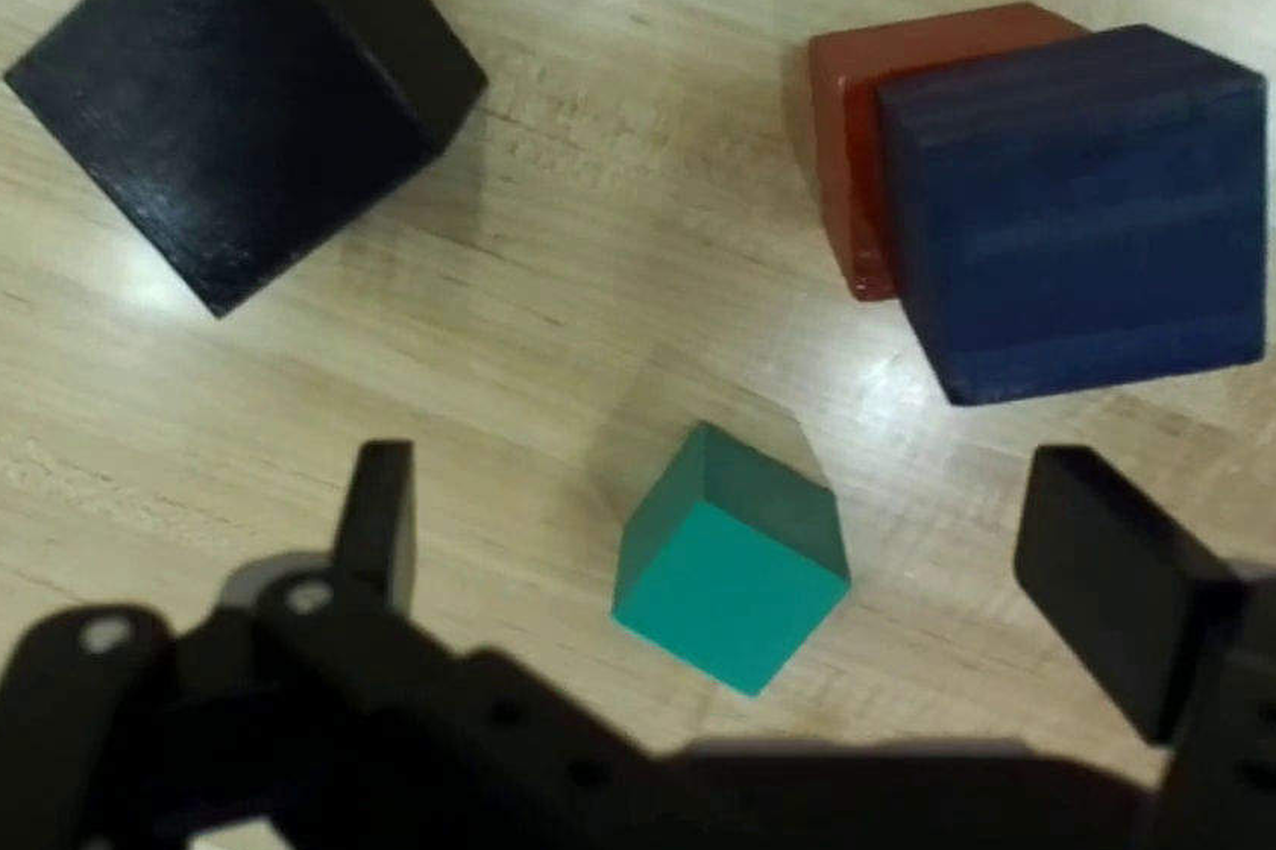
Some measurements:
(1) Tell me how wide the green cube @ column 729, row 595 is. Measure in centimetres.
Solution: 6.0 cm.
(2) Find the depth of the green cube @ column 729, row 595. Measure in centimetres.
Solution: 28.0 cm.
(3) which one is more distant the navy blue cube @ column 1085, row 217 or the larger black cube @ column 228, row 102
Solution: The larger black cube.
